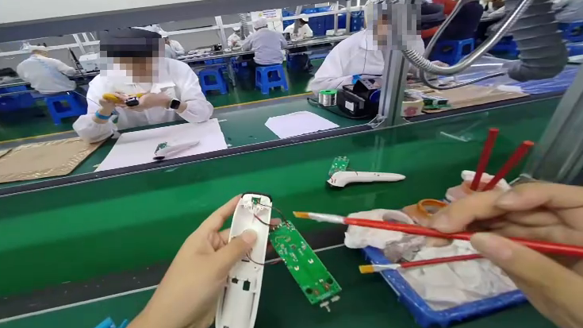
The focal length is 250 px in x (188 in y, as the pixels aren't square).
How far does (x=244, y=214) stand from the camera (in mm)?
282

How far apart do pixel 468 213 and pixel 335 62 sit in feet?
3.67

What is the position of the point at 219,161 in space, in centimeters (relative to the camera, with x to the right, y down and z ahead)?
(-19.4, -0.5, 65.8)

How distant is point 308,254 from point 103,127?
0.80m

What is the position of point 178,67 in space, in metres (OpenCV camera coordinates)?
(-0.437, -0.493, 0.828)

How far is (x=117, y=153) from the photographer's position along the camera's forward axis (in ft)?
2.27

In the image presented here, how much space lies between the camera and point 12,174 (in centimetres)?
60.2

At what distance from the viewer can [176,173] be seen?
2.055ft

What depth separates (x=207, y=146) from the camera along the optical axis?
2.331 feet

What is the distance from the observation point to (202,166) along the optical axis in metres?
0.64

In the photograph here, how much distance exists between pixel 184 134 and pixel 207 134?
0.284 feet

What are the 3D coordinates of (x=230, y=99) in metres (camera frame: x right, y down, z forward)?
(-1.341, -1.880, 5.199)

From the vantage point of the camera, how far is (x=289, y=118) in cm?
89.5

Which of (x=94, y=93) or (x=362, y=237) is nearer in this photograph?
(x=362, y=237)

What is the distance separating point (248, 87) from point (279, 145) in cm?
490.5

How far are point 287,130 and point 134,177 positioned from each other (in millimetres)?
479

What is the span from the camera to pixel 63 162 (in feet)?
2.14

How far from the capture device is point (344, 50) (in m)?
1.05

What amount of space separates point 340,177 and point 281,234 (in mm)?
312
